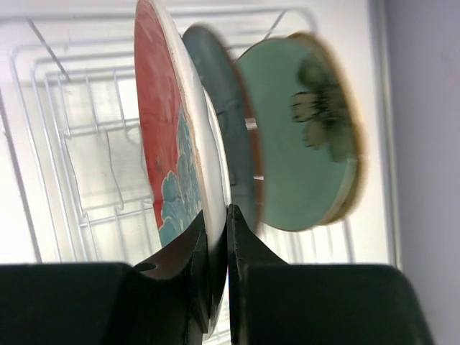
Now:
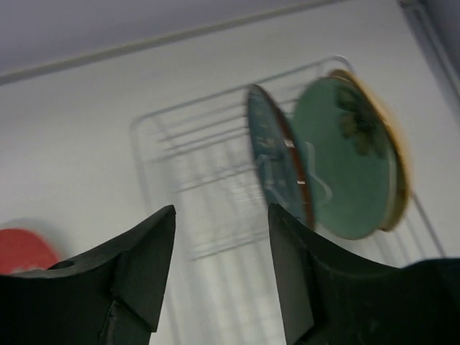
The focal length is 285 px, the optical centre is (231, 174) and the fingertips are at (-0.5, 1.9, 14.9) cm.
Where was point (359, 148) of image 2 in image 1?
[310, 138]
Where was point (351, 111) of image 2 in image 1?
[313, 92]
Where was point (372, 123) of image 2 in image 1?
[338, 117]
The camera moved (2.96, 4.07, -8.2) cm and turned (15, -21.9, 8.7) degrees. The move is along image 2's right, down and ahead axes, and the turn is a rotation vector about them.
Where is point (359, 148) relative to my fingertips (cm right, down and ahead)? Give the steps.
In image 1: (310, 138)
Lens distortion: small
With the camera's turn undone = (310, 138) rotated by (-15, 21.9, -8.7) degrees = (446, 191)
Disparity in x = 446 - 359 = 87 px
Pixels from centre = 446 - 231 = 215 px
Depth = (focal length * move right - pixels from centre * move ahead) / disparity = (285 * 2.96 - 215 * (-8.2)) / 87 = (843.6 - (-1763)) / 87 = 2606.6 / 87 = 30.0 cm
Right of the camera = (x - centre x) * depth / focal length = (359 - 231) * 30.0 / 285 = 13.5 cm
Down from the camera = (y - centre y) * depth / focal length = (148 - 174) * 30.0 / 285 = -2.7 cm
Offset = (right, down, depth) - fingertips = (13.5, -2.7, 30.0) - (-0.5, 1.9, 14.9) = (14.0, -4.6, 15.1) cm
Between the fingers? no
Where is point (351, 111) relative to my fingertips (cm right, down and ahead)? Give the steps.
In image 1: (313, 92)
Lens distortion: small
With the camera's turn undone = (313, 92) rotated by (-15, 21.9, -8.7) degrees = (434, 139)
Disparity in x = 434 - 351 = 83 px
Pixels from centre = 434 - 231 = 203 px
Depth = (focal length * move right - pixels from centre * move ahead) / disparity = (285 * 2.96 - 203 * (-8.2)) / 83 = (843.6 - (-1664.6)) / 83 = 2508.2 / 83 = 30.2 cm
Right of the camera = (x - centre x) * depth / focal length = (351 - 231) * 30.2 / 285 = 12.7 cm
Down from the camera = (y - centre y) * depth / focal length = (111 - 174) * 30.2 / 285 = -6.7 cm
Offset = (right, down, depth) - fingertips = (12.7, -6.7, 30.2) - (-0.5, 1.9, 14.9) = (13.2, -8.6, 15.3) cm
Between the fingers? no
